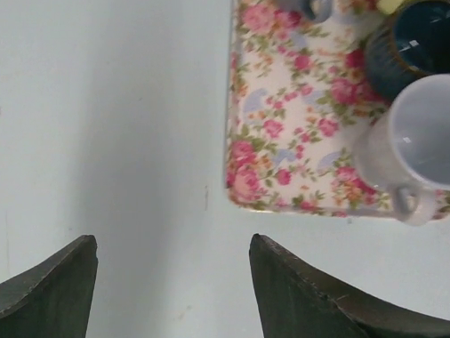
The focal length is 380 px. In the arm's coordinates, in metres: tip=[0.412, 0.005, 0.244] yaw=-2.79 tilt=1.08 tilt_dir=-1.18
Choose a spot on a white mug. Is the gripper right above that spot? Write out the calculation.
White mug: pixel (434, 147)
Going straight down, the gripper lands at: (193, 260)
Offset right in the image: about 0.207 m
Offset up in the image: about 0.092 m
Image right, in the arm's axes = (cos(yaw), sin(yaw)) = (cos(-2.79), sin(-2.79)) = (-0.939, -0.344)
Image up, in the arm's axes = (-sin(yaw), cos(yaw)) = (0.344, -0.939)
Move = offset right * image right + offset up * image up = 0.207 * (-0.939, -0.344) + 0.092 * (0.344, -0.939) = (-0.163, -0.158) m
Target = tip + move = (0.412, 0.005) + (-0.163, -0.158) = (0.249, -0.153) m
Distance to move = sqrt((-0.163)^2 + (-0.158)^2) = 0.227 m
Lined up (within 0.02 m)? 0.227 >= 0.02, so no
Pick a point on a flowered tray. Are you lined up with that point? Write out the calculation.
Flowered tray: pixel (306, 105)
Going straight down, the gripper lands at: (193, 260)
Offset right in the image: about 0.115 m
Offset up in the image: about 0.153 m
Image right, in the arm's axes = (cos(yaw), sin(yaw)) = (cos(-2.79), sin(-2.79)) = (-0.939, -0.344)
Image up, in the arm's axes = (-sin(yaw), cos(yaw)) = (0.344, -0.939)
Move = offset right * image right + offset up * image up = 0.115 * (-0.939, -0.344) + 0.153 * (0.344, -0.939) = (-0.055, -0.183) m
Target = tip + move = (0.412, 0.005) + (-0.055, -0.183) = (0.357, -0.178) m
Distance to move = sqrt((-0.055)^2 + (-0.183)^2) = 0.191 m
Lined up (within 0.02 m)? 0.191 >= 0.02, so no
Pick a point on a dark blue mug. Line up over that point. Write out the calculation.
Dark blue mug: pixel (427, 41)
Going straight down, the gripper lands at: (193, 260)
Offset right in the image: about 0.214 m
Offset up in the image: about 0.192 m
Image right, in the arm's axes = (cos(yaw), sin(yaw)) = (cos(-2.79), sin(-2.79)) = (-0.939, -0.344)
Image up, in the arm's axes = (-sin(yaw), cos(yaw)) = (0.344, -0.939)
Move = offset right * image right + offset up * image up = 0.214 * (-0.939, -0.344) + 0.192 * (0.344, -0.939) = (-0.135, -0.254) m
Target = tip + move = (0.412, 0.005) + (-0.135, -0.254) = (0.277, -0.249) m
Distance to move = sqrt((-0.135)^2 + (-0.254)^2) = 0.288 m
Lined up to begin with (within 0.02 m)? 0.288 >= 0.02, so no
